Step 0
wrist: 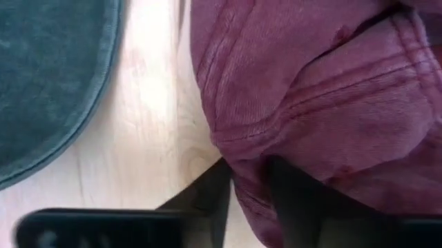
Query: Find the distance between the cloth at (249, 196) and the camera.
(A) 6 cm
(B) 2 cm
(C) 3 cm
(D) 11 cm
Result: D
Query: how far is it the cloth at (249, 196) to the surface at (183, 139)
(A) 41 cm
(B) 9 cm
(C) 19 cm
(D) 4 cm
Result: D
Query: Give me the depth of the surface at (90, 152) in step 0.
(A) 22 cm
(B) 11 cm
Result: B
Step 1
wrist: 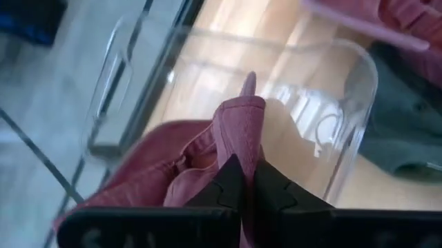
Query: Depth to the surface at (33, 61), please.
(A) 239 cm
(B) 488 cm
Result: A
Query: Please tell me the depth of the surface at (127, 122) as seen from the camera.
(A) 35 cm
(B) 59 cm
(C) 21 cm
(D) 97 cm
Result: A
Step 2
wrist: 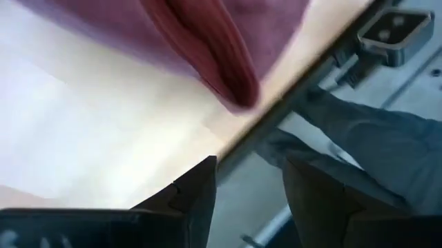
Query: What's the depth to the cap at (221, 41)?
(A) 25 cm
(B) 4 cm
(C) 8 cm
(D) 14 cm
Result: D
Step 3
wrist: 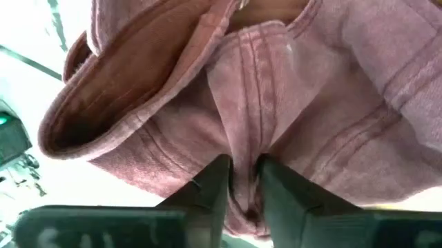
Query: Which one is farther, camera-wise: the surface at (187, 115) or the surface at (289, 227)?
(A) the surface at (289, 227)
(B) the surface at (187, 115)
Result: B
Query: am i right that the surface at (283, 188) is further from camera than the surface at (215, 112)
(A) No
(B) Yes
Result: A
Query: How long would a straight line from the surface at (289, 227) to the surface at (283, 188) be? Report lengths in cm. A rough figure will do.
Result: 1 cm
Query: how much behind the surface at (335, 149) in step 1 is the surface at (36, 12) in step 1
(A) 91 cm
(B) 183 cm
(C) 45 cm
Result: B
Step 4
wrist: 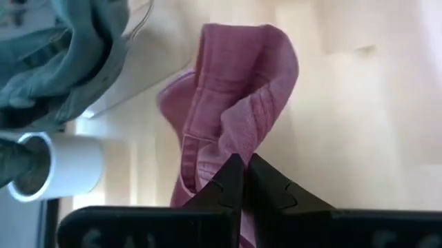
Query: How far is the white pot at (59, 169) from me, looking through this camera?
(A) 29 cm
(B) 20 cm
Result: A
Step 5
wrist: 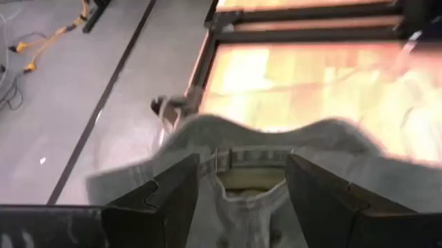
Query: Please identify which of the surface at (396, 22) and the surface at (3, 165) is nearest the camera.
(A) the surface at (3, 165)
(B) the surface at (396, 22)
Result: B
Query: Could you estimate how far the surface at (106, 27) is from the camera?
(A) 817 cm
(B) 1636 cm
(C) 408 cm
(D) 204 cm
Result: D
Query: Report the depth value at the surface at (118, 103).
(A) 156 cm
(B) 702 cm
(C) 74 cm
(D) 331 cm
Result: A
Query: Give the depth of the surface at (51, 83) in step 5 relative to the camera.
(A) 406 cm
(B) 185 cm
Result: B
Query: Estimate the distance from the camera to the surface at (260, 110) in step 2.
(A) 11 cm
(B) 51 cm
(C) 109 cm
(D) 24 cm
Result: D
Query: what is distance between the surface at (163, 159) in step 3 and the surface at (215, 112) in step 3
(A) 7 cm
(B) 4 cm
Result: B
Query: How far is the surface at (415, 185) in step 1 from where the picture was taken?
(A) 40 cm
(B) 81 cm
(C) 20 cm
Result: C
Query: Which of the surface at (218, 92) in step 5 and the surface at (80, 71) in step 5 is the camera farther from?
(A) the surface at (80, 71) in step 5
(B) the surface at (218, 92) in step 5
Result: A
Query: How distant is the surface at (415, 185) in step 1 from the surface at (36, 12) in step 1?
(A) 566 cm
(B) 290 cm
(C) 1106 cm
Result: B
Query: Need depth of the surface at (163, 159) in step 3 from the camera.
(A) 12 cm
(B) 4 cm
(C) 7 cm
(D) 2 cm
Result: A
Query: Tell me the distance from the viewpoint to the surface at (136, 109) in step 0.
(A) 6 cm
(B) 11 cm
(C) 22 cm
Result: B
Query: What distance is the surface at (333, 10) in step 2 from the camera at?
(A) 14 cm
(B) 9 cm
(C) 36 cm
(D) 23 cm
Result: D
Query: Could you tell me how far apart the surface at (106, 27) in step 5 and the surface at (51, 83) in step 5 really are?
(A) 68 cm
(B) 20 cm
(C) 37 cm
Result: A
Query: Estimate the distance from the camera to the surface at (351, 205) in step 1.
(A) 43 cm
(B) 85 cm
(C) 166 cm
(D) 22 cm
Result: D
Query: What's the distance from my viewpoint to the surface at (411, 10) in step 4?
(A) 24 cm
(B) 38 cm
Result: A
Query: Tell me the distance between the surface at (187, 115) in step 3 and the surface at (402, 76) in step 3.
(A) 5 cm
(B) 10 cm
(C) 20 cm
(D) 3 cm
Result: B
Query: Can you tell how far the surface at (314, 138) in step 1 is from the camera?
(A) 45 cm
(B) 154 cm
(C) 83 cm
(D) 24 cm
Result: D
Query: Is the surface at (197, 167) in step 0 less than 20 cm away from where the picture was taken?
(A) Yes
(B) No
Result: A
